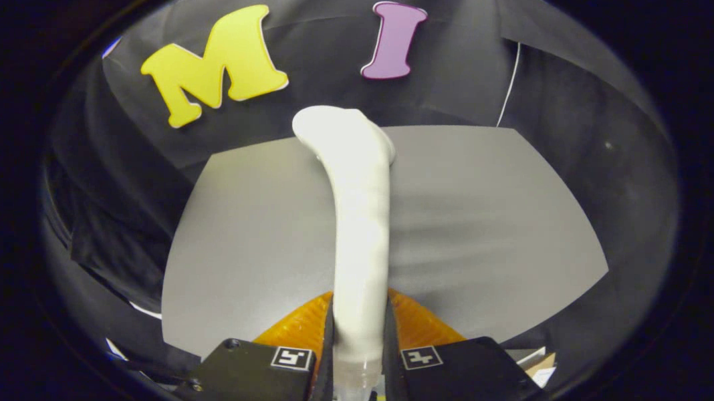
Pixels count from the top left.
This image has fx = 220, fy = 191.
Q: depth check: the spot at x=414, y=327 vs the spot at x=294, y=208, which is farther
Reply in plain English.
A: Between the spot at x=414, y=327 and the spot at x=294, y=208, the more distant from the lens is the spot at x=294, y=208.
Q: depth check: the spot at x=230, y=347 vs the spot at x=522, y=255, which is farther
Reply in plain English.
A: Between the spot at x=230, y=347 and the spot at x=522, y=255, the more distant from the lens is the spot at x=522, y=255.
Q: depth check: the spot at x=340, y=79 vs the spot at x=472, y=230, which is farther
Reply in plain English.
A: Between the spot at x=340, y=79 and the spot at x=472, y=230, the more distant from the lens is the spot at x=340, y=79.
Q: Length of the straight line joining the spot at x=294, y=208 and the spot at x=313, y=188, in inches? Reply in plain English.
A: The 3D distance between the spot at x=294, y=208 and the spot at x=313, y=188 comes to 1.3 inches.
Q: Could you work out the distance between the spot at x=414, y=327 and the spot at x=522, y=255, in inches? Reply in plain English.
A: The distance from the spot at x=414, y=327 to the spot at x=522, y=255 is 4.9 inches.
Q: Camera distance of the spot at x=313, y=188, in inches? Reply in plain English.
A: The camera sees the spot at x=313, y=188 at a depth of 8.1 inches.
Q: What is the Euclidean distance between the spot at x=472, y=230 and the spot at x=230, y=347, in inches? Reply in plain English.
A: Measured point to point, the spot at x=472, y=230 and the spot at x=230, y=347 are 7.4 inches apart.
